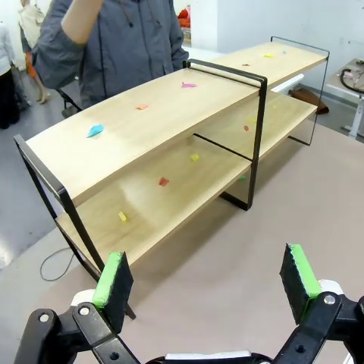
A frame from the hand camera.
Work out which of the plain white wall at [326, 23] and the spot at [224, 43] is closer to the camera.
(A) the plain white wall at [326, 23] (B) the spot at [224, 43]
B
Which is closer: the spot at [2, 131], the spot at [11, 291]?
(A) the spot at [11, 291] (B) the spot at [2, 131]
A
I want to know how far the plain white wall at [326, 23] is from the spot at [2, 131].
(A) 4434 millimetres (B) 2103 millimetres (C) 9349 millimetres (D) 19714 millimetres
A
